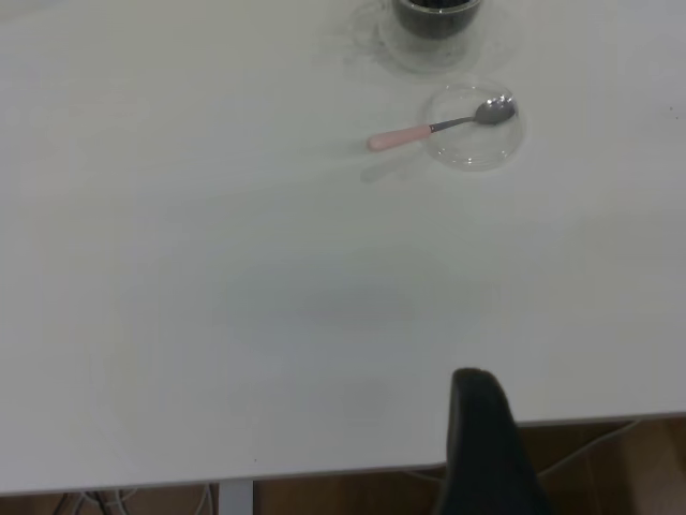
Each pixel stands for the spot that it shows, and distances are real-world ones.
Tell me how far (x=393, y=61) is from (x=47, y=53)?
320 mm

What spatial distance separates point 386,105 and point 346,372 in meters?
0.24

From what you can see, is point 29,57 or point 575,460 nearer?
point 29,57

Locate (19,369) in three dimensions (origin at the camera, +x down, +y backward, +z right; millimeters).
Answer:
(76, -485, -242)

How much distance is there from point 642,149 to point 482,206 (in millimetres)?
146

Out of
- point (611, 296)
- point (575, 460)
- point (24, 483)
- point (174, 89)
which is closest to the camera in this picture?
point (24, 483)

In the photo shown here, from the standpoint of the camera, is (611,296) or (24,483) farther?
(611,296)

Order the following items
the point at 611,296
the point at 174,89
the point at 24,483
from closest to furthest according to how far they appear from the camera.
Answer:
the point at 24,483 → the point at 611,296 → the point at 174,89

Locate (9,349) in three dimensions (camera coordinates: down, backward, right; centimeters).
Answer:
(6.2, -49.2, -25.3)

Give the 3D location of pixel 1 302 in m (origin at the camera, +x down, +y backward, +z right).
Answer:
(0.028, -0.508, -0.267)

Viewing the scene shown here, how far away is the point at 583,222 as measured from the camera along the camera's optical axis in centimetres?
52.5

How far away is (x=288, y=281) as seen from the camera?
509 mm

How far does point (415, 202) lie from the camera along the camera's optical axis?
1.762 feet

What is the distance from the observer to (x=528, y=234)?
0.52m

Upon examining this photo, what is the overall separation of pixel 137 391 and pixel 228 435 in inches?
2.96

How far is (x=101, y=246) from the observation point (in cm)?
52.6

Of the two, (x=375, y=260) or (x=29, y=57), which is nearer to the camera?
(x=375, y=260)

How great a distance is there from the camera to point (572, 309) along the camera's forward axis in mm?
495

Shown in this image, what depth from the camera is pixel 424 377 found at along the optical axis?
0.47 meters

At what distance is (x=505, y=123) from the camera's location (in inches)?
22.28

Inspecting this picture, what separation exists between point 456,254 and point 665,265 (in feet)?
0.52

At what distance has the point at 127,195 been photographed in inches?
21.47

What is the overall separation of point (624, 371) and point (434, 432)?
144 mm
